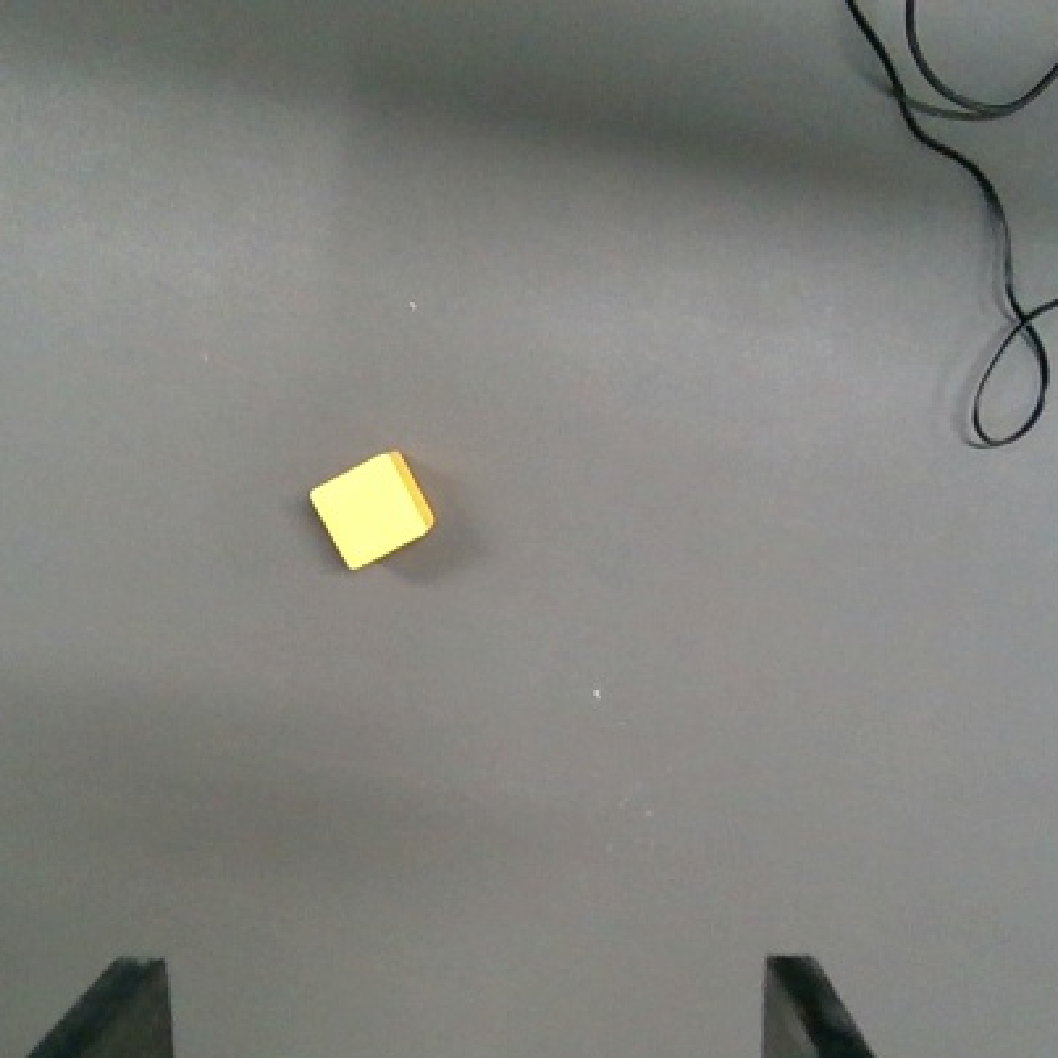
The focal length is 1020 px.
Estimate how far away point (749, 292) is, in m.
0.589
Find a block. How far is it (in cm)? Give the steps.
Pixel: (374, 513)
Endpoints: (326, 535), (422, 487)
Size in the image = √((422 − 326)² + (535 − 487)²) = 107 px
Real size ≈ 6.0 cm
Depth = focal length × real size / size in the image = 1020 × 6.0 / 107 = 57.2 cm
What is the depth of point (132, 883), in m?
0.664
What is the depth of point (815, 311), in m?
0.590
